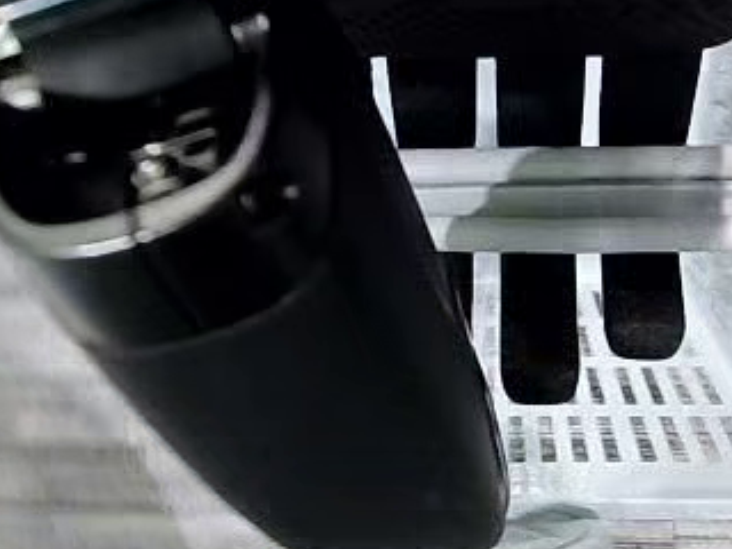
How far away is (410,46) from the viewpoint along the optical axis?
7.5 cm

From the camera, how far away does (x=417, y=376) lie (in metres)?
0.07

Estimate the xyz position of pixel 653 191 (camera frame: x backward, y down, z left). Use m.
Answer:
(-0.089, -0.011, -0.039)

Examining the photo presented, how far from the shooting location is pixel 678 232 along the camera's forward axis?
0.290 feet

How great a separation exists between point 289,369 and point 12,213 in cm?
2.3

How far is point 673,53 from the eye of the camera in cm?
7.6

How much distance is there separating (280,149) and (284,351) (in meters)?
0.02

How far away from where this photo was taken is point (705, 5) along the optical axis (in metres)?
0.06

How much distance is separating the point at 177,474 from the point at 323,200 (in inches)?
30.87

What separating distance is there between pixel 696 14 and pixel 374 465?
0.06 metres

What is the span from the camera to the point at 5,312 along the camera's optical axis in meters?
0.91

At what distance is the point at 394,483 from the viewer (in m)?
0.07

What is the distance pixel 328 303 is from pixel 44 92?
2.7cm

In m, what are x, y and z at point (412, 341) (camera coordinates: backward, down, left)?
(-0.065, 0.006, -0.004)

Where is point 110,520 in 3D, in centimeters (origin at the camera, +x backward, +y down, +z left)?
(-80.2, 26.4, 26.7)

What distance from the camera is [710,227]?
88 millimetres

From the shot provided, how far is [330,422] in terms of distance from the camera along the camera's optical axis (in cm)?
6.7
